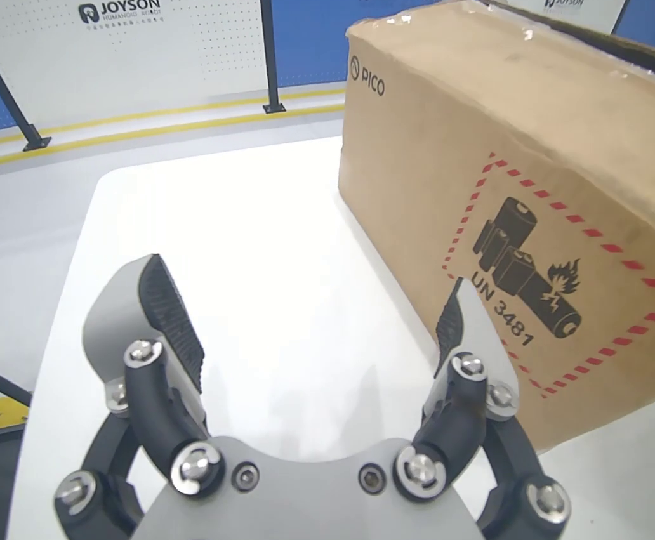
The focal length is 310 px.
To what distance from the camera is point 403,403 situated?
21.4 cm

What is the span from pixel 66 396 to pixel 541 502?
0.896 ft

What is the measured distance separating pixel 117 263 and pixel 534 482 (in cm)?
34.1

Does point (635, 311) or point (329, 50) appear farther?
point (329, 50)

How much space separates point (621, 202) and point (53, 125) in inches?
97.39

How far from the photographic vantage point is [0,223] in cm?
119.2

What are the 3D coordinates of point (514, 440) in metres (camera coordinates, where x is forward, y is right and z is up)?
(0.080, 0.049, -0.045)

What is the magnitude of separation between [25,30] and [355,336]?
2.228 m

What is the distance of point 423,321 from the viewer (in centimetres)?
25.5

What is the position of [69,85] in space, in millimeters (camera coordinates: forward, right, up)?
(1519, -1454, 1041)

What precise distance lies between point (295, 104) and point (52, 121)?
4.937 feet

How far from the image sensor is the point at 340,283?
0.283m

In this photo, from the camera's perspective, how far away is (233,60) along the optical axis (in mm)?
1738

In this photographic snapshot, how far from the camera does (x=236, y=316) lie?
0.255m

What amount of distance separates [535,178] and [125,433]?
0.174 metres

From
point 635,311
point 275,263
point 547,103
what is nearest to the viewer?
point 635,311

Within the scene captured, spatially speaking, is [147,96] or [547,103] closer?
[547,103]

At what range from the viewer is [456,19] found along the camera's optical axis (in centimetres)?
21.6

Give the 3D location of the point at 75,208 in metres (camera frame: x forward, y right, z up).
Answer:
(1.278, -1.161, 0.284)

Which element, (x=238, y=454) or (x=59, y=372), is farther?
(x=59, y=372)

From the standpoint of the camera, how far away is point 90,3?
51.51 inches

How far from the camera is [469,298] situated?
4.45 inches

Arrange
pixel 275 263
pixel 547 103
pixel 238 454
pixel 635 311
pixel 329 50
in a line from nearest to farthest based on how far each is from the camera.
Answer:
pixel 238 454 → pixel 635 311 → pixel 547 103 → pixel 275 263 → pixel 329 50
